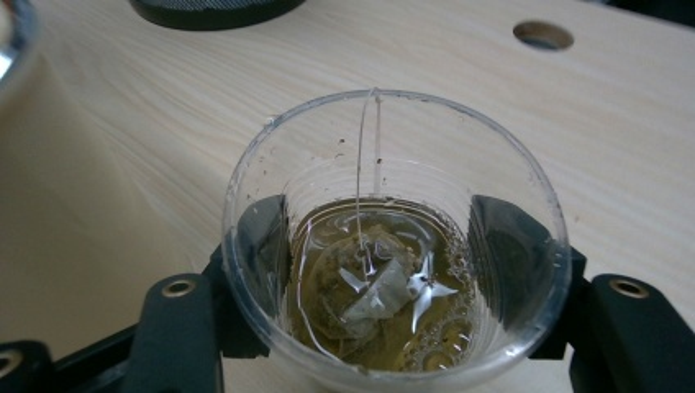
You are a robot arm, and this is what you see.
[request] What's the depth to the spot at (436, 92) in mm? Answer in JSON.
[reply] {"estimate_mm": 257}
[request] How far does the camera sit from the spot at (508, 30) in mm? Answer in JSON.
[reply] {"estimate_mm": 308}
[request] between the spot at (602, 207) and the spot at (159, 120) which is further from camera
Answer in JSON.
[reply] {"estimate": "spot at (159, 120)"}
